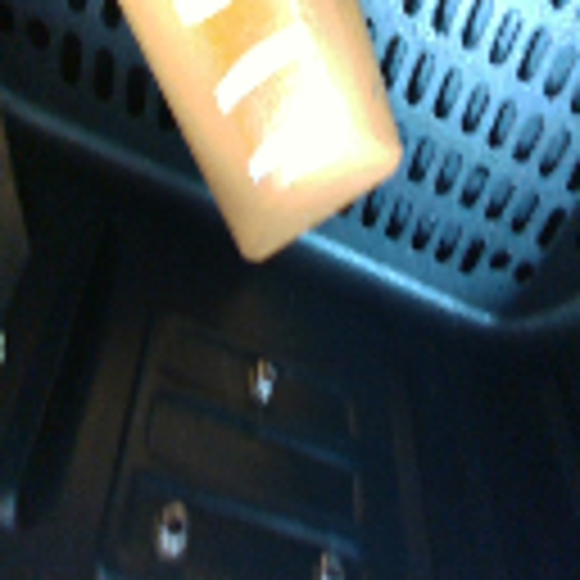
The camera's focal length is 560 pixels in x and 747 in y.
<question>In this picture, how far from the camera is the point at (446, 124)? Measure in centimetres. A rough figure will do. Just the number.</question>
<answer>22</answer>
